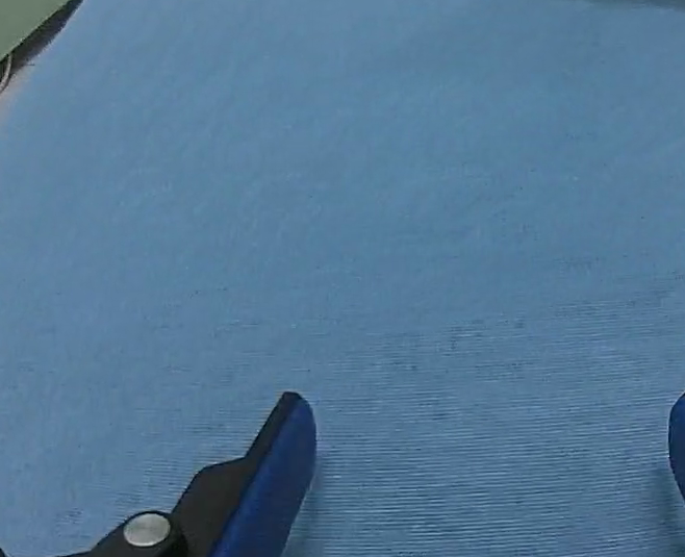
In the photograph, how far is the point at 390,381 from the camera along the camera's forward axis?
144 millimetres

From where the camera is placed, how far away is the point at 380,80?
0.215 metres

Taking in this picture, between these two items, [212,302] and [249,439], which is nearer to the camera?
[249,439]

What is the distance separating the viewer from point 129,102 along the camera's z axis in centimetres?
23.1

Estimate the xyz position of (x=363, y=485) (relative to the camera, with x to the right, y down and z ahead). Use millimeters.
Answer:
(3, 44, 131)

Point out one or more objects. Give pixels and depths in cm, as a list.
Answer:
- blue mat [388, 203]: 17.8 cm

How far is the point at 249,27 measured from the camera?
0.830ft

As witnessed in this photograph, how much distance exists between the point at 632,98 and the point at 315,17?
133 millimetres

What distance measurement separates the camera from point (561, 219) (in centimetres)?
16.5

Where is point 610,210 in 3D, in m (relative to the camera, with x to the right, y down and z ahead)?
(0.073, -0.018, 0.164)

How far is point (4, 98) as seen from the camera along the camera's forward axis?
4.076ft

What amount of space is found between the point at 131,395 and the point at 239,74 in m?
0.131

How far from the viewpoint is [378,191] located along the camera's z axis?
0.182 m

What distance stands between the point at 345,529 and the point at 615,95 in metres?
0.162

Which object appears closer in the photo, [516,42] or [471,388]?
[471,388]

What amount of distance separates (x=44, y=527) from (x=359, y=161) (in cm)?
13.5

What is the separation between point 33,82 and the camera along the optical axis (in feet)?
0.848
